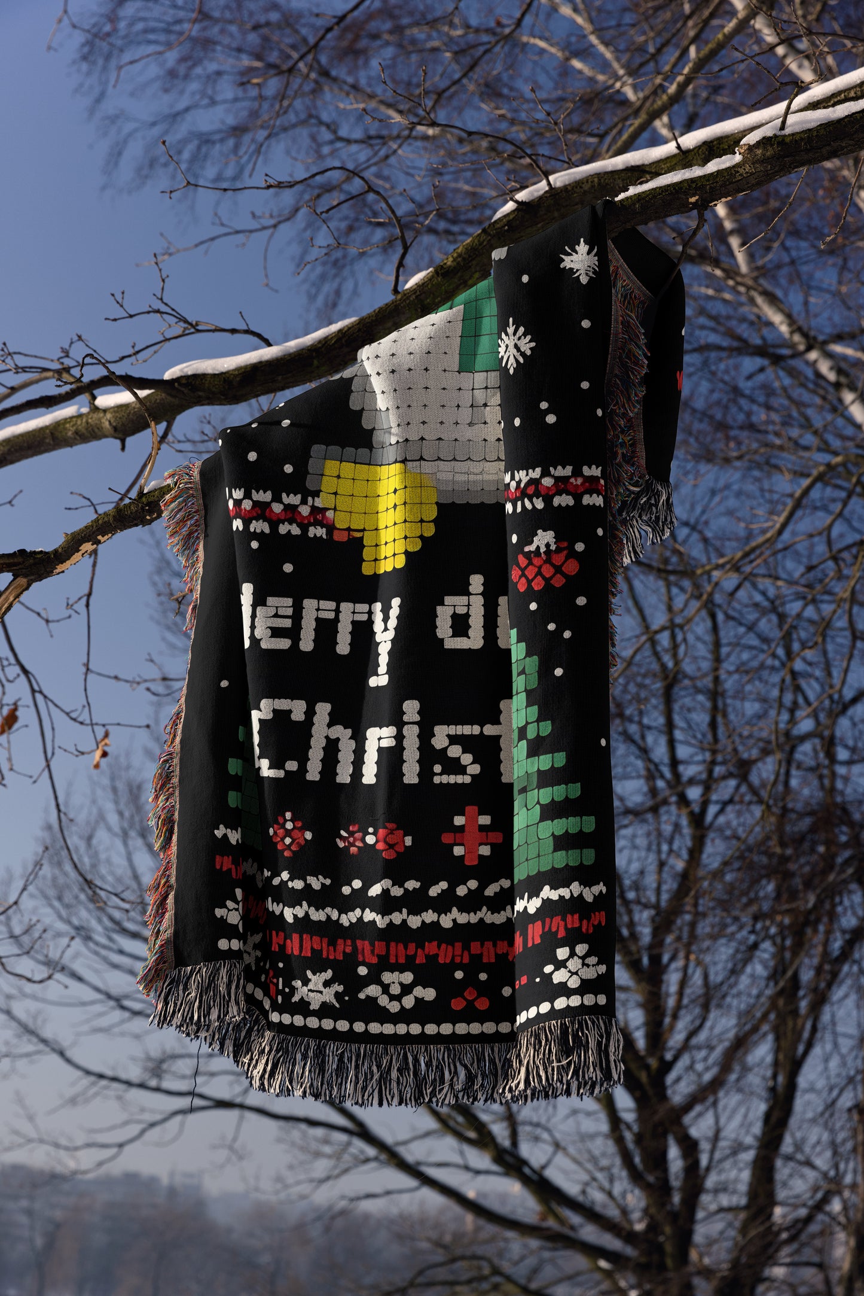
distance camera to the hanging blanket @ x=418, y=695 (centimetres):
205
